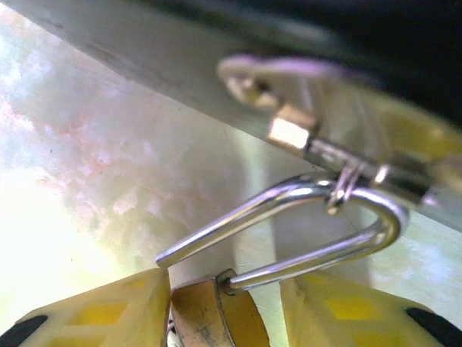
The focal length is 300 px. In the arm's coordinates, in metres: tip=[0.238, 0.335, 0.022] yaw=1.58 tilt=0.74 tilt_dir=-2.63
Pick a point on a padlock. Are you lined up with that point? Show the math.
Padlock: pixel (211, 320)
Spot straight below the gripper: (225, 280)
Error right in the image ≈ 0.000 m
Error up in the image ≈ -0.010 m
Image right, in the arm's axes = (cos(yaw), sin(yaw)) = (cos(1.58), sin(1.58)) = (-0.009, 1.000)
Image up, in the arm's axes = (-sin(yaw), cos(yaw)) = (-1.000, -0.009)
Move = error right × image right + error up × image up = 0.000 × (-0.009, 1.000) + (-0.010) × (-1.000, -0.009) = (0.010, 0.000) m
New position = tip + move = (0.238, 0.335) + (0.010, 0.000) = (0.248, 0.335) m
Length of the move = √(0.010² + 0.000²) = 0.010 m
Lined up (within 0.02 m)? 0.010 < 0.02, so yes
